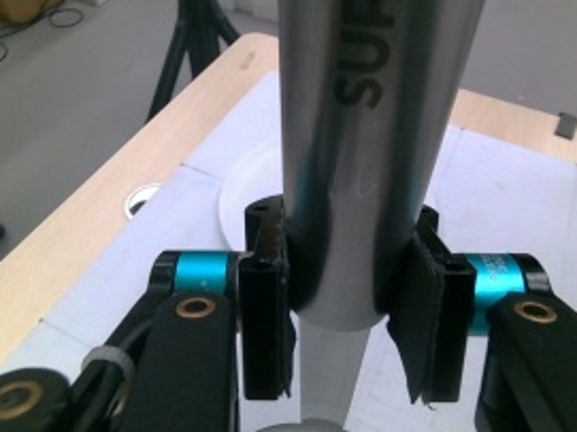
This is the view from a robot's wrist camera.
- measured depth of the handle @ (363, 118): 6.6 centimetres.
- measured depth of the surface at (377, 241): 8.4 centimetres.
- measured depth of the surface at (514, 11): 195.4 centimetres.
